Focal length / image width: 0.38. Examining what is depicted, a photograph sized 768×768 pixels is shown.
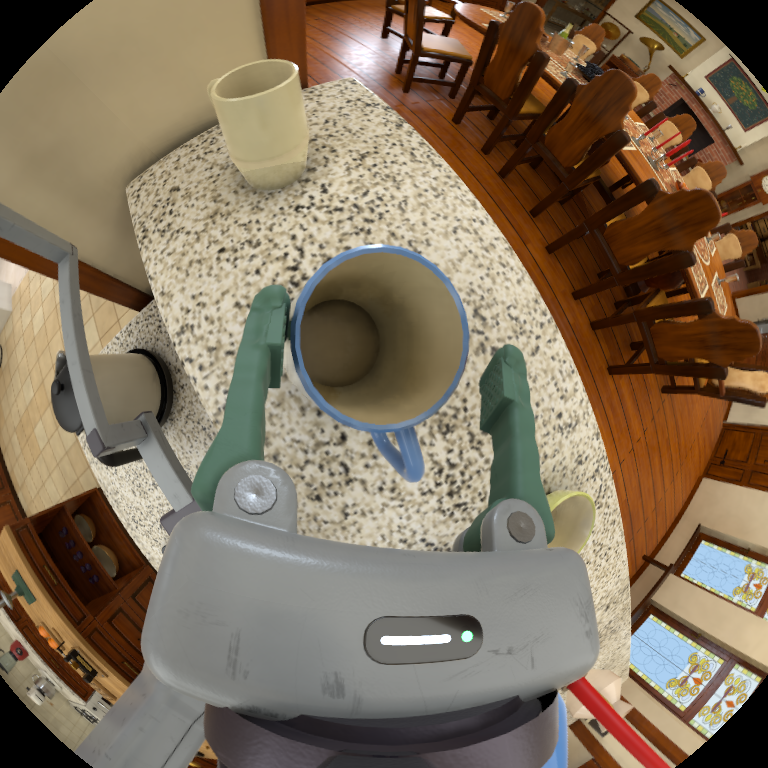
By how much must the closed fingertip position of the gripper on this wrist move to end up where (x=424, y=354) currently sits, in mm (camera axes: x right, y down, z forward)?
(22, 2, 54)

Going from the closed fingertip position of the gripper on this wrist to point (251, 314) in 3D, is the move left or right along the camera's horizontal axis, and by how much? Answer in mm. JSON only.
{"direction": "left", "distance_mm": 56}

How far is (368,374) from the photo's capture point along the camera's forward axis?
0.258 meters

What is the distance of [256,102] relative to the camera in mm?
128

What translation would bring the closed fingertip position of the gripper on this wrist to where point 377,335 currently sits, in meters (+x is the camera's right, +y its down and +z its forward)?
(-0.010, -0.022, 0.124)

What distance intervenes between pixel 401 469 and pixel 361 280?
13.3 cm

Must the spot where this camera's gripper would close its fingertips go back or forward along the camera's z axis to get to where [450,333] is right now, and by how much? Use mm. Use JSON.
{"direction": "forward", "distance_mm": 21}

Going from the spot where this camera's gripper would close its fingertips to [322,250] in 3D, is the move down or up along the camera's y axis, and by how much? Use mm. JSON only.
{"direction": "up", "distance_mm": 109}

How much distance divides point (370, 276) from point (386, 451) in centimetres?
12.3

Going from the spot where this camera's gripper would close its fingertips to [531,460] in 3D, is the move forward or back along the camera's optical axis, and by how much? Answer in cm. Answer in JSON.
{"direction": "back", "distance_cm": 5.0}

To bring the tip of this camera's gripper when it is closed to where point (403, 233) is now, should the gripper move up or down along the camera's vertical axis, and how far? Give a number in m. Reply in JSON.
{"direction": "up", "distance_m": 0.133}

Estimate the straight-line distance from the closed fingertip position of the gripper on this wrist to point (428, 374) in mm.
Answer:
48

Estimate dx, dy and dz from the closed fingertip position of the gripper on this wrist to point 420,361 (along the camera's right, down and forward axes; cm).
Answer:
(2.0, 0.6, 5.8)

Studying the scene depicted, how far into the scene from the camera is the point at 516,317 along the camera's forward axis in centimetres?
28.7

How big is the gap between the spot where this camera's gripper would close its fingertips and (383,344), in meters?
0.121

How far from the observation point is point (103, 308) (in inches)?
46.36

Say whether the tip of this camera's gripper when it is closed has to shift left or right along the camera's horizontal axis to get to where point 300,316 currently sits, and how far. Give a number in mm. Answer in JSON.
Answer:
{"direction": "left", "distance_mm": 39}

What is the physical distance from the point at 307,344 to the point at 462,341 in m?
0.142

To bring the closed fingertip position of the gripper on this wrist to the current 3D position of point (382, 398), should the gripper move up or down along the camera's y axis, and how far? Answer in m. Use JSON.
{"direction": "down", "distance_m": 0.032}

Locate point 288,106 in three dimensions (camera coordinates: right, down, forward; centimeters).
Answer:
(-7.7, -22.4, 14.9)
